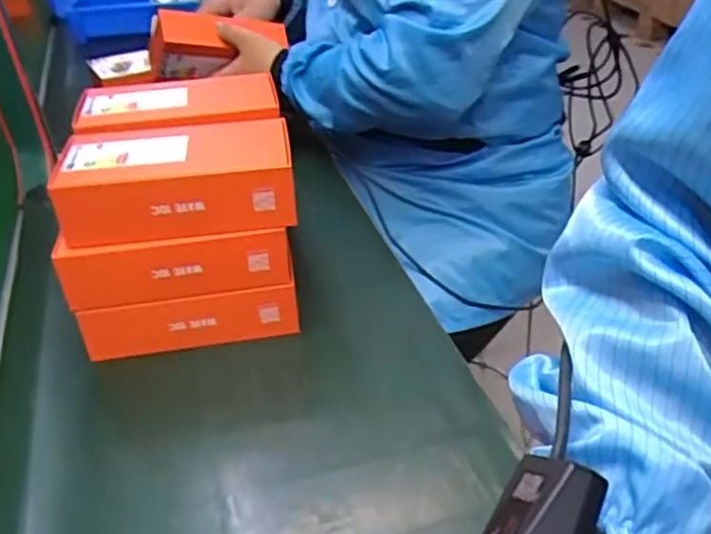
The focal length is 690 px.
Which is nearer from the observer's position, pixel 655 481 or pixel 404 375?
pixel 655 481

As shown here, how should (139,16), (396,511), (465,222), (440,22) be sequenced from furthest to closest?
(139,16)
(465,222)
(440,22)
(396,511)

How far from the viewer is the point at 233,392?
0.569 metres

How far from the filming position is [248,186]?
1.785 feet

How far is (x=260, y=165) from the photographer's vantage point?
55.9cm

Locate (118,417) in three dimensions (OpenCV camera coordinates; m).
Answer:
(-0.189, 0.120, 0.550)

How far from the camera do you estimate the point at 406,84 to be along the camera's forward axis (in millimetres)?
757

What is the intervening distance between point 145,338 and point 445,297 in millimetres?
423

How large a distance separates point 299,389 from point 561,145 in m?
0.629

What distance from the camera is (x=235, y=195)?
0.546m

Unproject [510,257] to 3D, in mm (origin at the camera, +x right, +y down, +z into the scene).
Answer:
(213, -13, 953)

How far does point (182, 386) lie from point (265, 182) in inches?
7.37

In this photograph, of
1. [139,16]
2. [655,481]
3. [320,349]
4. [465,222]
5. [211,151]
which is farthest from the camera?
[139,16]

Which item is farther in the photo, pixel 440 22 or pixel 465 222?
pixel 465 222

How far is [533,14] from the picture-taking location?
819 mm

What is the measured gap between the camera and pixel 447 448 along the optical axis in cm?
51.2

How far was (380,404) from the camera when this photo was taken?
21.98 inches

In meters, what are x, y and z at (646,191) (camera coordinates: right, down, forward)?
(0.118, -0.031, 0.281)

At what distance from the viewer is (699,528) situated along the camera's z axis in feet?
0.830

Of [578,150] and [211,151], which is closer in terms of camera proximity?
[211,151]

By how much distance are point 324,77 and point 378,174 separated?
0.163 metres

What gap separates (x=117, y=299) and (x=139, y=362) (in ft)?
0.216

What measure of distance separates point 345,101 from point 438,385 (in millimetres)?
391
